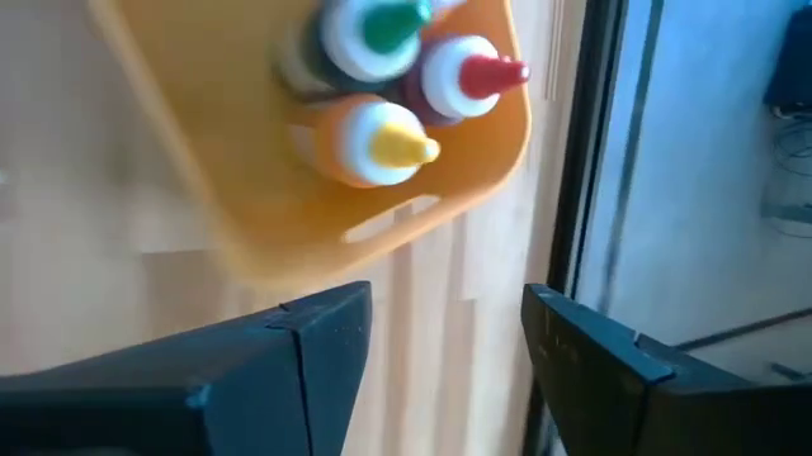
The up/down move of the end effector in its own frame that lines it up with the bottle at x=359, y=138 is 4 centimeters up.
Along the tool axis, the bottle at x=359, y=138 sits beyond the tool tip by 5 centimeters.
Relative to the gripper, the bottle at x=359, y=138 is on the left.
